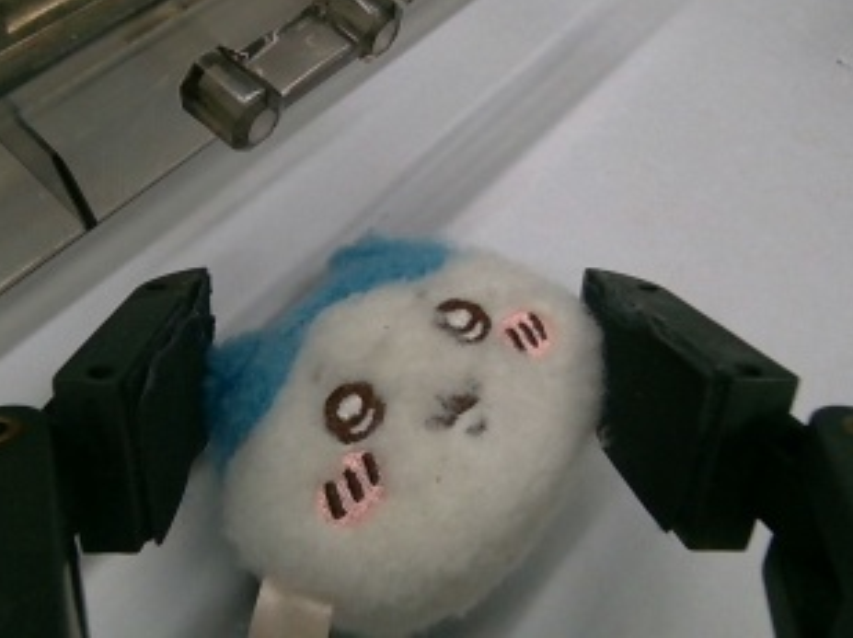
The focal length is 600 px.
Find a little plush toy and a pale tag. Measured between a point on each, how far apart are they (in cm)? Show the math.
Little plush toy: pixel (412, 418), depth ≈ 7.5 cm
Pale tag: pixel (293, 611), depth ≈ 7.1 cm
Difference in the image plane ≈ 2.7 cm
Depth difference = 7.5 - 7.1 = 0.4 cm
Straight-line distance = sqrt(difference in the image plane^2 + depth difference^2) = sqrt(2.7^2 + 0.4^2) = 2.7 cm
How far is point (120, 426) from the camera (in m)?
0.07
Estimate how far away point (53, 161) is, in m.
0.13
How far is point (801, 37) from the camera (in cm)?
16.9
